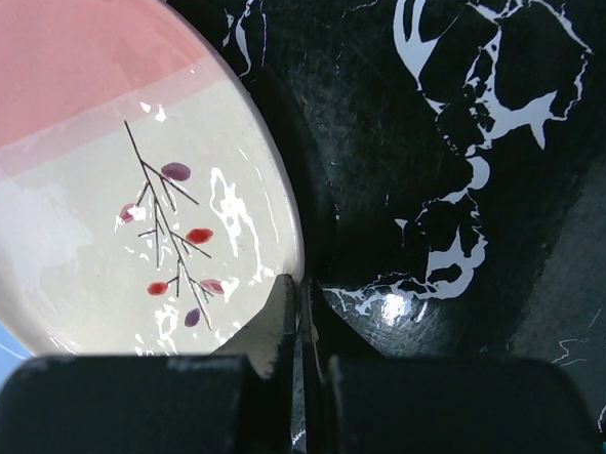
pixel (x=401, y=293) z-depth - 144 mm
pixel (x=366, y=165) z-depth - 132 mm
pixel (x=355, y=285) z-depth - 150 mm
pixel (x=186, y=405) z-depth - 31 mm
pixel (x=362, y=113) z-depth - 126 mm
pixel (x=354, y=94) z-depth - 125 mm
